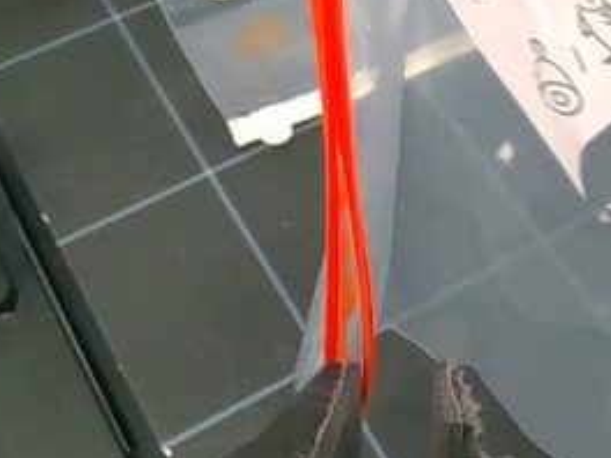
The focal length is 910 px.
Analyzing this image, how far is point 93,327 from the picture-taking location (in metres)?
0.378

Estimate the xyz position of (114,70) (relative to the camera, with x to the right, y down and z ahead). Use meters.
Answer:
(-0.088, -0.073, 0.442)

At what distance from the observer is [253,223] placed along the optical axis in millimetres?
397

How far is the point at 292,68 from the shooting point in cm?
43.4

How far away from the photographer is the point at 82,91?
0.437 m

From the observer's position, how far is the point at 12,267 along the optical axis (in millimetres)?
391

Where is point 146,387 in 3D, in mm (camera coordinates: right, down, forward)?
(-62, 63, 364)

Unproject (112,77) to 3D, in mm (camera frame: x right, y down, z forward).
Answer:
(-89, -70, 440)

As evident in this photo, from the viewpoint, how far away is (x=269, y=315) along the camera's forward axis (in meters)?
0.376

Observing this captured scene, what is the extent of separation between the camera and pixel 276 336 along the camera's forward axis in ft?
1.216

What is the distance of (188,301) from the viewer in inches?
15.01

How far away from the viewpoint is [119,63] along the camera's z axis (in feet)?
1.456
